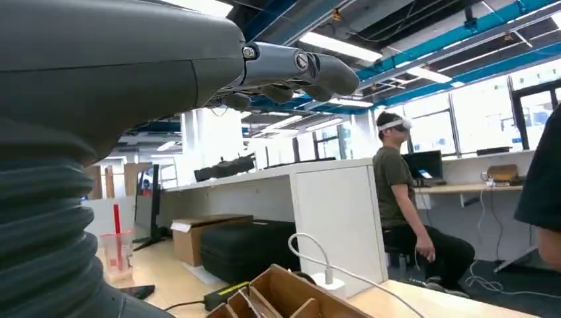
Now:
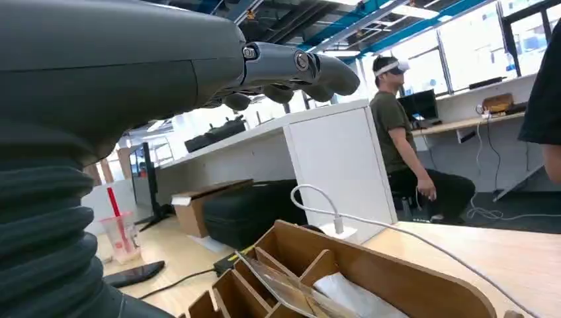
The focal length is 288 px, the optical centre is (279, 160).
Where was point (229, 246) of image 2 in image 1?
[221, 279]
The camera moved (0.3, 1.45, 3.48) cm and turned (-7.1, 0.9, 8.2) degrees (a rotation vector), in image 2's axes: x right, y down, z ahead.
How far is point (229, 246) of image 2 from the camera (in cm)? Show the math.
Same point in image 1: (221, 279)
Lens distortion: small
Without the rotation = (221, 279) rotated by (7.1, -0.9, -8.2) degrees = (233, 246)
Shift in x = 233 - 229 = 4 px, too small to triangulate
Depth by eye ≈ 66.5 cm
